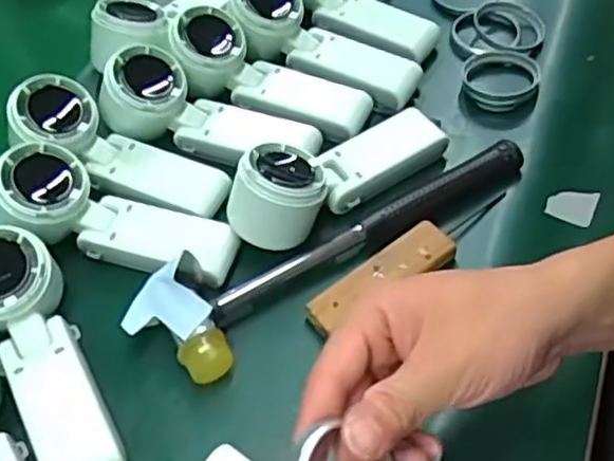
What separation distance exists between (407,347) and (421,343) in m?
0.01

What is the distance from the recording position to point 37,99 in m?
0.52

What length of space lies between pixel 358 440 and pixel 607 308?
13.7cm

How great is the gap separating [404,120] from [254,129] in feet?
0.36

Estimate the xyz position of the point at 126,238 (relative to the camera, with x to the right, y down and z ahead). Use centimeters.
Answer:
(-11.8, 0.5, 47.0)

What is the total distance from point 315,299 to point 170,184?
142 mm

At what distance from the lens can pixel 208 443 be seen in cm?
40.9

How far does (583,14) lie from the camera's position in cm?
59.3

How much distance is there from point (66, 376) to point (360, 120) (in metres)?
0.28

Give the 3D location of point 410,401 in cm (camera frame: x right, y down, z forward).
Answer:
(4.2, 6.9, 28.6)

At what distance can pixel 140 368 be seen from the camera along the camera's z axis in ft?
1.44

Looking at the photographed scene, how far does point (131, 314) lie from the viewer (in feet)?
1.43

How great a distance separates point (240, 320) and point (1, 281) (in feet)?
0.47

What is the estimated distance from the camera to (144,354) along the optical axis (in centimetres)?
44.4

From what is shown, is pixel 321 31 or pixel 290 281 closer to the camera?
pixel 290 281

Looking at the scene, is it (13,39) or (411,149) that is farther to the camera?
(13,39)

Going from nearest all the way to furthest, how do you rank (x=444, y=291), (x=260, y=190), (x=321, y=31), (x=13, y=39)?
(x=444, y=291) < (x=260, y=190) < (x=321, y=31) < (x=13, y=39)

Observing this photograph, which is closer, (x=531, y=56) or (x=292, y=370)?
(x=292, y=370)

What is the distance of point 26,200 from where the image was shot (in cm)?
45.3

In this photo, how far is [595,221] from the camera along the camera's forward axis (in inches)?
19.03

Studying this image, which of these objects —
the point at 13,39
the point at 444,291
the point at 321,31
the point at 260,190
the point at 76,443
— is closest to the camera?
the point at 444,291

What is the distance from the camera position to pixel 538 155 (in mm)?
514

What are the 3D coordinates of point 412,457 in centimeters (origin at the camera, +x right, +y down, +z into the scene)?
(4.5, 9.6, 30.2)
